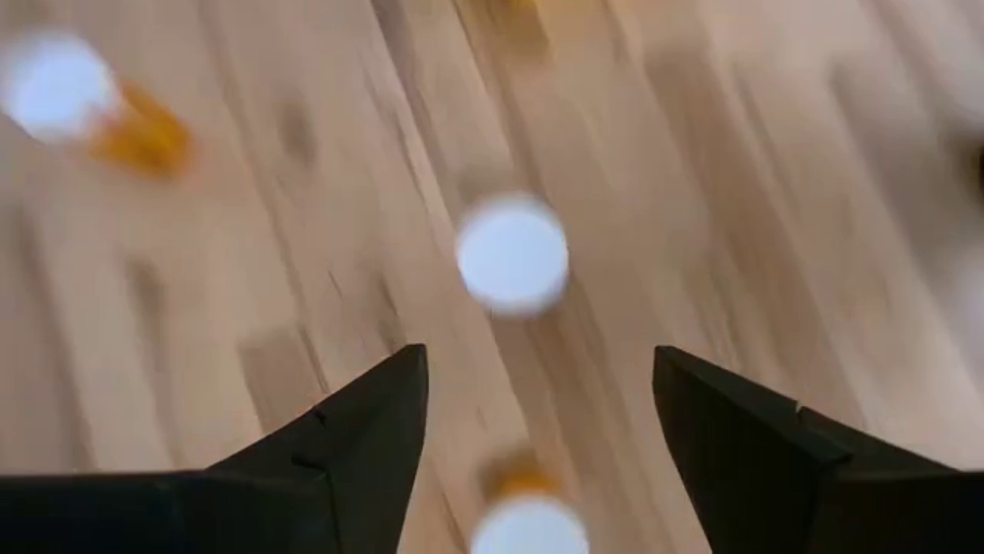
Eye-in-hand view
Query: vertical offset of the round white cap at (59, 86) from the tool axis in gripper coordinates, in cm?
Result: 5.8 up
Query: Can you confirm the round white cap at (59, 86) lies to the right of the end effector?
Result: No.
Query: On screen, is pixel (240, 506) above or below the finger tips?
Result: Below.
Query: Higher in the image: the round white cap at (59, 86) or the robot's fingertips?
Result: The round white cap at (59, 86).
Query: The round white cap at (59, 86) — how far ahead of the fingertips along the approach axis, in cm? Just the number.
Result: 14.3
